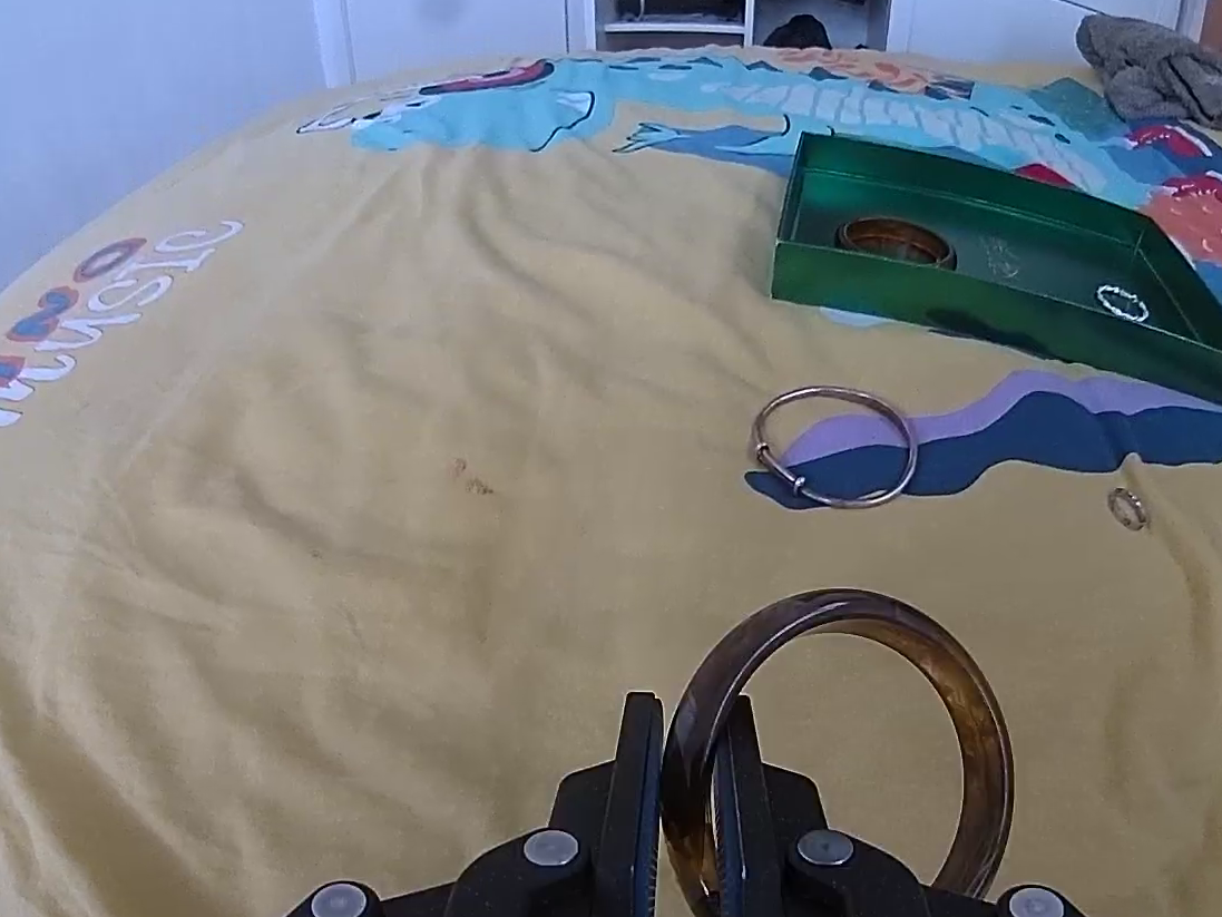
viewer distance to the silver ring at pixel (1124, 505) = 0.25 m
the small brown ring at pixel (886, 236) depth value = 0.38 m
